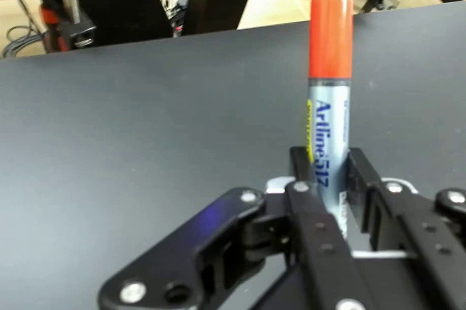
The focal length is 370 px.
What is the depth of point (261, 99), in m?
0.40
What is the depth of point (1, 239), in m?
0.25
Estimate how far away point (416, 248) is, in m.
0.09
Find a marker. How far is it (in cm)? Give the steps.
Pixel: (332, 6)
Edge pixels: (307, 111), (349, 112)
Size in pixels = sqrt((349 - 307)^2 + (112 - 111)^2) = 42 px
Actual size: about 1.7 cm
Depth = focal length * actual size / size in pixels = 370 * 1.7 / 42 = 15.0 cm
